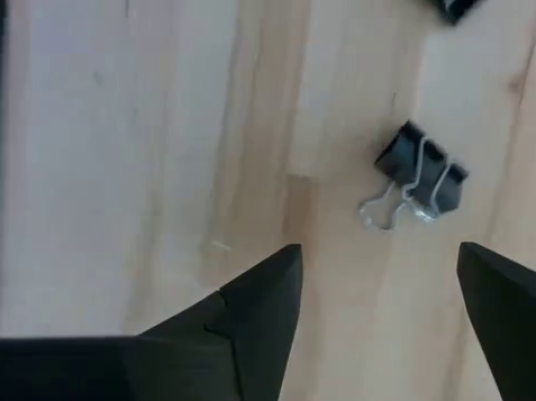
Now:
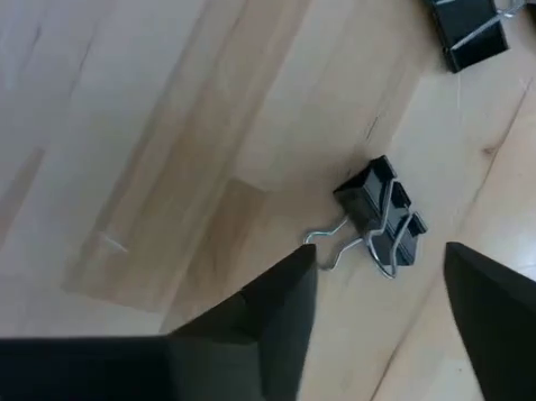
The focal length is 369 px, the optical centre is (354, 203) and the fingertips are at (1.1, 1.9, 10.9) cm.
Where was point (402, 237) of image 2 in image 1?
[439, 186]
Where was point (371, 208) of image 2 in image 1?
[408, 168]
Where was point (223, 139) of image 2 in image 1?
[273, 146]
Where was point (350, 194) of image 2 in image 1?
[388, 162]
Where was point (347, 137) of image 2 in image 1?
[374, 115]
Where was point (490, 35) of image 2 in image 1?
out of view
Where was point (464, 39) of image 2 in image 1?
out of view
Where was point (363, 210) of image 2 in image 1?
[403, 172]
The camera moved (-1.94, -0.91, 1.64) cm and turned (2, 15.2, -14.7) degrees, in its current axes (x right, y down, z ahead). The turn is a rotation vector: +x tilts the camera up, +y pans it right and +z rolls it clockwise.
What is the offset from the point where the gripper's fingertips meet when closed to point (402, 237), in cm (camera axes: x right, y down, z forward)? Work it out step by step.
Same point in image 1: (439, 186)
Lens distortion: small
Without the rotation = (439, 186) rotated by (-2, -15.2, 14.7) degrees = (341, 208)
Shift in x = 341 - 402 = -61 px
Pixels from centre = 341 - 354 = -13 px
Depth = (focal length × move right - pixels from centre × move ahead) / shift = (369 × (-1.94) - (-13) × 1.64) / (-61) = (-715.86 - (-21.32)) / (-61) = -694.54 / (-61) = 11.4 cm
Right of the camera = (x - centre x) × depth / focal length = (402 - 354) × 11.4 / 369 = 1.5 cm
Down from the camera = (y - centre y) × depth / focal length = (237 - 203) × 11.4 / 369 = 1.1 cm
From the fingertips = (right, down, depth) - fingertips = (1.5, 1.1, 11.4) - (1.1, 1.9, 10.9) = (0.4, -0.8, 0.5) cm
Would closing now pinch that exact spot? maybe
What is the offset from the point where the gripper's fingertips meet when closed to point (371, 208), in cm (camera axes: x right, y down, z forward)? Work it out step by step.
Same point in image 1: (408, 168)
Lens distortion: small
Without the rotation = (408, 168) rotated by (-2, -15.2, 14.7) degrees = (316, 183)
Shift in x = 316 - 371 = -55 px
Pixels from centre = 316 - 354 = -38 px
Depth = (focal length × move right - pixels from centre × move ahead) / shift = (369 × (-1.94) - (-38) × 1.64) / (-55) = (-715.86 - (-62.32)) / (-55) = -653.54 / (-55) = 11.9 cm
Right of the camera = (x - centre x) × depth / focal length = (371 - 354) × 11.9 / 369 = 0.5 cm
Down from the camera = (y - centre y) × depth / focal length = (208 - 203) × 11.9 / 369 = 0.2 cm
From the fingertips = (right, down, depth) - fingertips = (0.5, 0.2, 11.9) - (1.1, 1.9, 10.9) = (-0.6, -1.7, 1.0) cm
Would closing now pinch that exact spot? no
